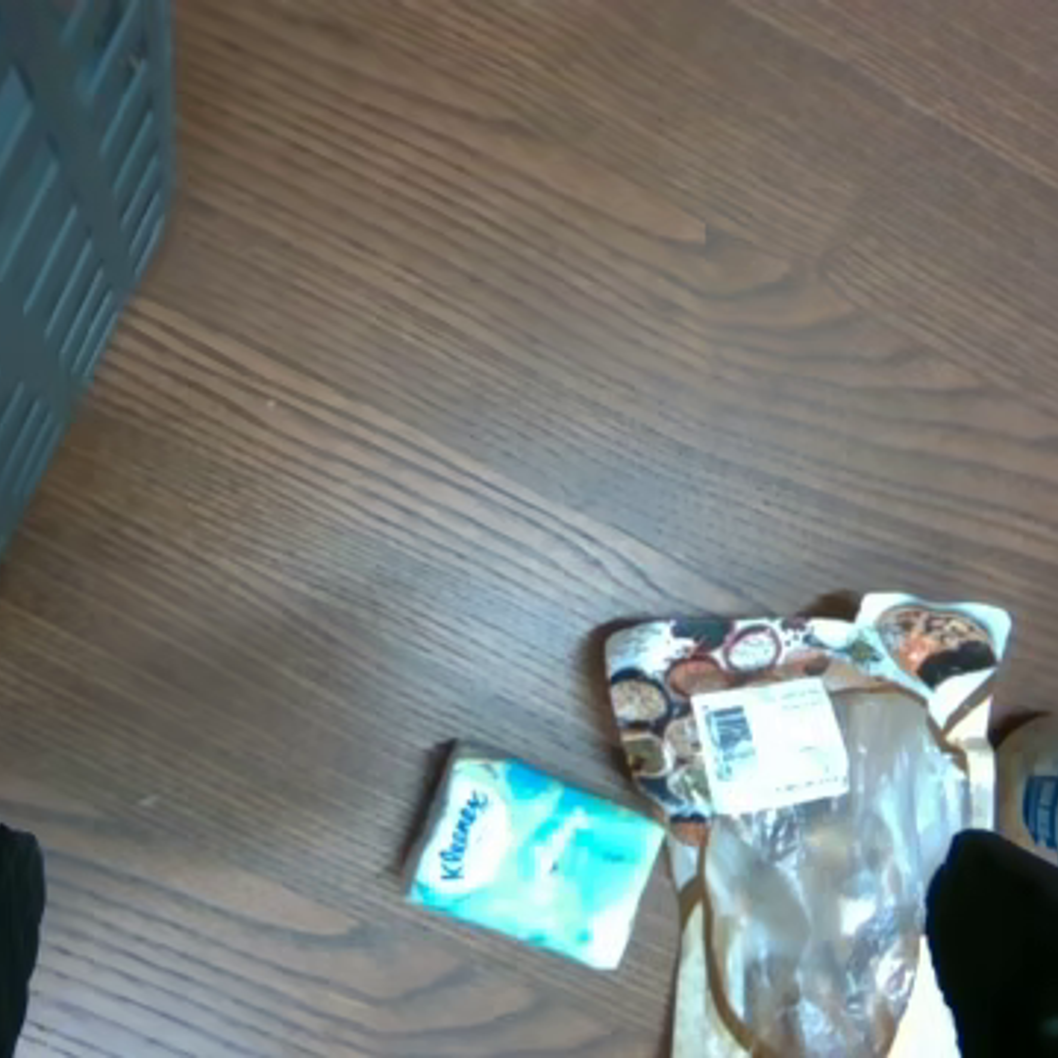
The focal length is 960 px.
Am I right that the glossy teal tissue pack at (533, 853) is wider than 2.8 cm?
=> Yes
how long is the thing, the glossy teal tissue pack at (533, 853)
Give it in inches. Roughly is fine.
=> 3 in
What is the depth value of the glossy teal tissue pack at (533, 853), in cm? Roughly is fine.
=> 31 cm
